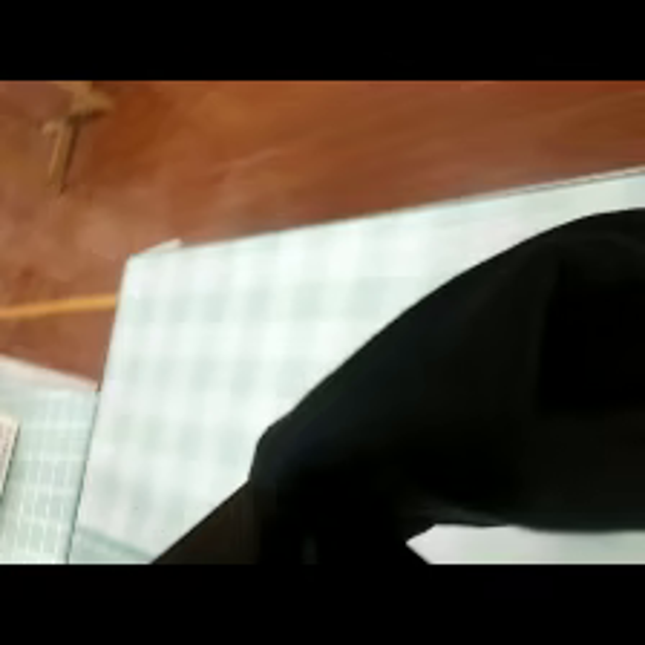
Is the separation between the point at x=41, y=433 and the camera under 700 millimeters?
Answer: no
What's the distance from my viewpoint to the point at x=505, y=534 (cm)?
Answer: 49.0 centimeters or so.
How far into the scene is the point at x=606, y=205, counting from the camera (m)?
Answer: Its depth is about 0.473 meters.
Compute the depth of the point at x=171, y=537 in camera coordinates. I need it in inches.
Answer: Roughly 30.4 inches.
